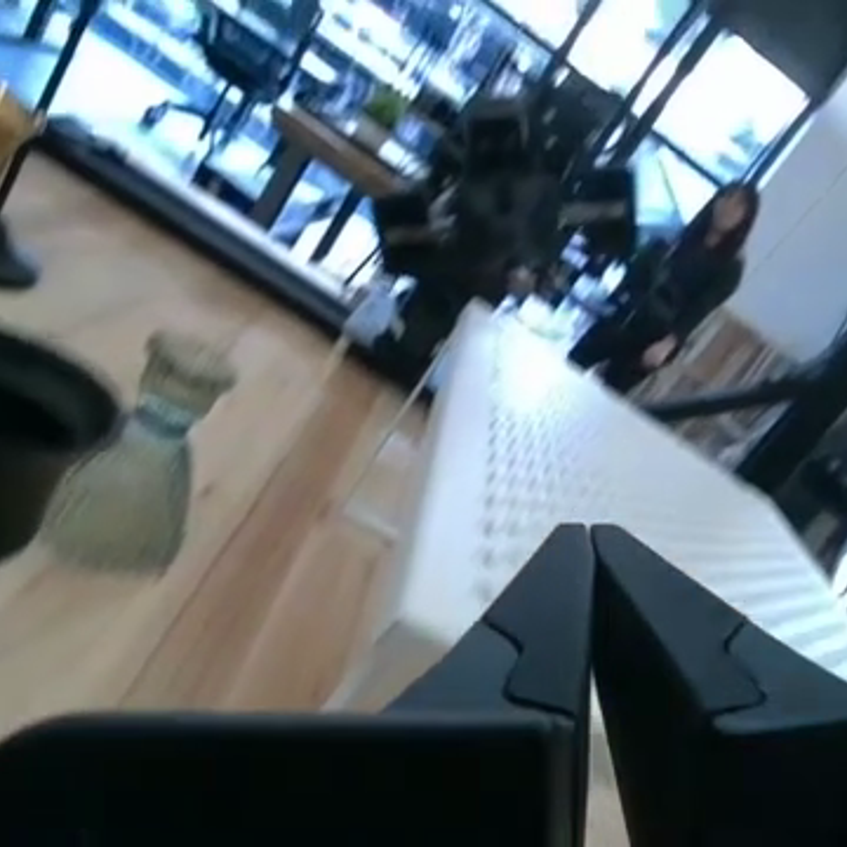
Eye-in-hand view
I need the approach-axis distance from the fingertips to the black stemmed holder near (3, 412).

About 13 millimetres.

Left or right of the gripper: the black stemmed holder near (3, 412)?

I'm going with left.

